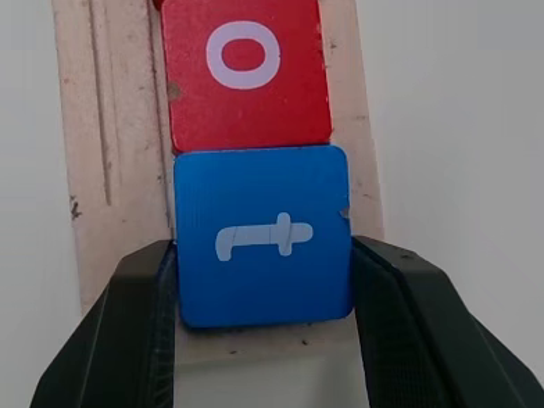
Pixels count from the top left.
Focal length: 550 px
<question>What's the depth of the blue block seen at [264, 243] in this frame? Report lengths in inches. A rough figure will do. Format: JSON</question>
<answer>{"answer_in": 4}</answer>
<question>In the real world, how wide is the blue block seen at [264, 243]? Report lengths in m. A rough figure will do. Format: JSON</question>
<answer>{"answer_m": 0.03}</answer>
